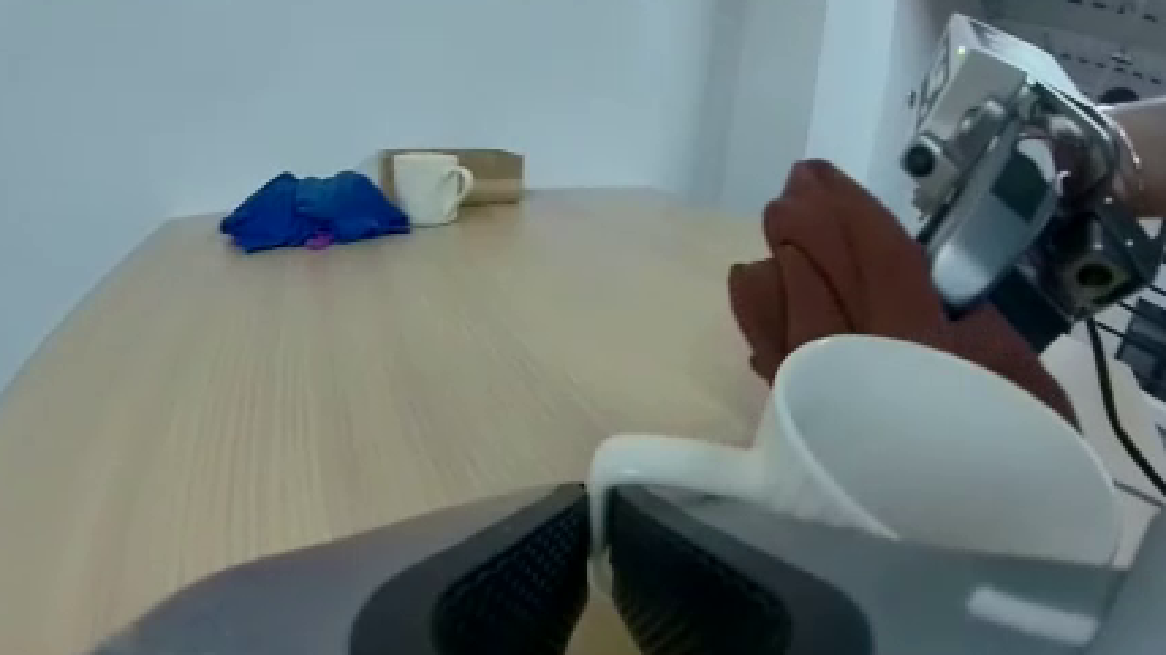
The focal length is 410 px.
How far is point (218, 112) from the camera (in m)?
0.48
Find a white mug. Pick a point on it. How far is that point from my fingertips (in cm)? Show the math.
Where the fingertips would meet: at (607, 461), depth ≈ 11.0 cm
White mug: at (430, 180), depth ≈ 50.3 cm
Ahead = object depth - fingertip depth = 50.3 - 11.0 = 39.3 cm
Right of the fingertips ≈ -19.8 cm
Down from the fingertips ≈ -17.2 cm
Total distance = √(ahead² + right² + down²) = √(39.3² + (-19.8)² + (-17.2)²) = 47.2 cm
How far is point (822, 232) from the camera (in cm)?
12.9
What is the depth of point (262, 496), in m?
0.14
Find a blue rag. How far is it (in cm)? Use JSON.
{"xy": [346, 205], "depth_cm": 44.9}
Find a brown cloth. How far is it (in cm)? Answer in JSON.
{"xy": [841, 273], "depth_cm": 12.2}
